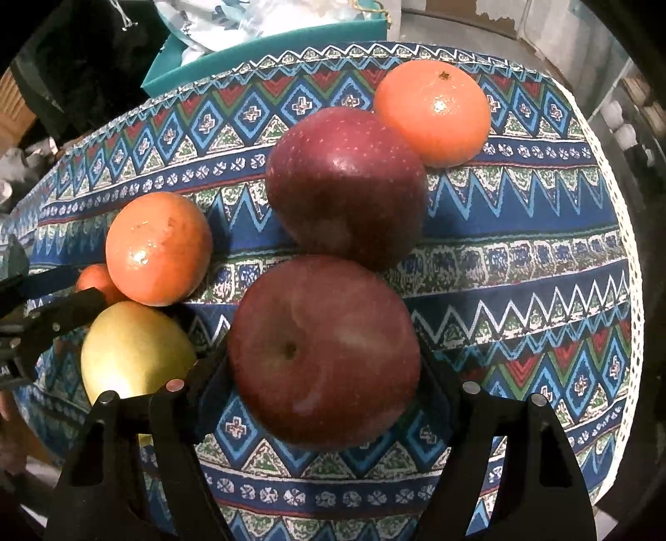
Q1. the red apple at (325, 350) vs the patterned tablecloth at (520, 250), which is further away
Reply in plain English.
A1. Depth comparison of the red apple at (325, 350) and the patterned tablecloth at (520, 250): the farther is the patterned tablecloth.

